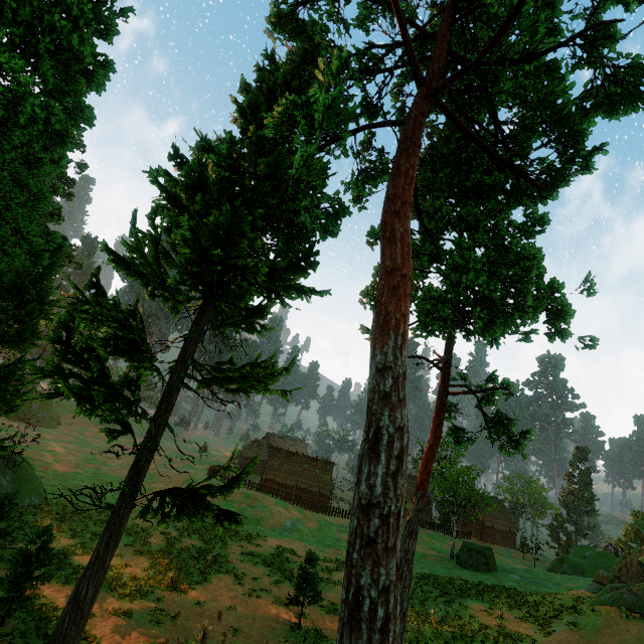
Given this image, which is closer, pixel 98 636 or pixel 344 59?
pixel 344 59

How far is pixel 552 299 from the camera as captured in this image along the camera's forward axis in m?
14.1

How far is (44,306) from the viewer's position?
1638cm

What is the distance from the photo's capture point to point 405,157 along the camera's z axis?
9.55 metres

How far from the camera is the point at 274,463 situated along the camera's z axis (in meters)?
58.2

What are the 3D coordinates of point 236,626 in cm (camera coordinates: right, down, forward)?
(-439, 1573, 1664)

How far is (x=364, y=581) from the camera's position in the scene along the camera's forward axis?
5145 millimetres

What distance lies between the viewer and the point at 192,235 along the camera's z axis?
10867 mm

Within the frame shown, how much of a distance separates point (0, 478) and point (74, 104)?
95.6 feet

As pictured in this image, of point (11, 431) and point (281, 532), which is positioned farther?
point (11, 431)

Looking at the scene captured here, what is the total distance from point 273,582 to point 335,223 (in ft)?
81.4

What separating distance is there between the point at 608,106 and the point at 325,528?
4621cm

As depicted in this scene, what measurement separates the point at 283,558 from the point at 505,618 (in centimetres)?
1678

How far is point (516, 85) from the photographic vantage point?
1278 cm

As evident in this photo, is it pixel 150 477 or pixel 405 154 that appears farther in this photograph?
pixel 150 477

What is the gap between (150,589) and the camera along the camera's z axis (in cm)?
1855

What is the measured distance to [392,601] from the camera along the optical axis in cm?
516

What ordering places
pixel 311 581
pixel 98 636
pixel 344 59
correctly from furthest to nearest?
1. pixel 311 581
2. pixel 98 636
3. pixel 344 59

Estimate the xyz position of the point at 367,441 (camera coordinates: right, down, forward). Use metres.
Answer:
(0.87, 2.28, 6.15)

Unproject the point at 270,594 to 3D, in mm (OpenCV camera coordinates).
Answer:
(-3382, 17765, 21016)

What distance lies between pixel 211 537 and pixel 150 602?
460 inches

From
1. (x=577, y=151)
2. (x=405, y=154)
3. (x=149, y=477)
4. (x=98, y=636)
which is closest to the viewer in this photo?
(x=405, y=154)

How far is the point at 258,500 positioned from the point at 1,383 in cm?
3361
